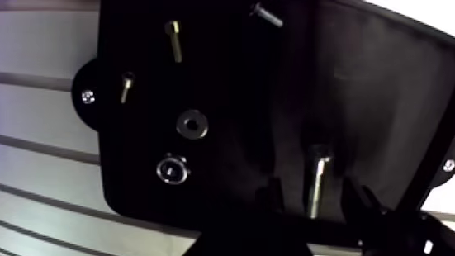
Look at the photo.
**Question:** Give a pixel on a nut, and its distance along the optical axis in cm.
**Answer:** column 172, row 168, 17.8 centimeters

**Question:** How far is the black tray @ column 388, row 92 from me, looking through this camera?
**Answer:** Around 15.8 centimeters.

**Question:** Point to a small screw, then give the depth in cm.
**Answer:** column 127, row 87, 15.3 centimeters

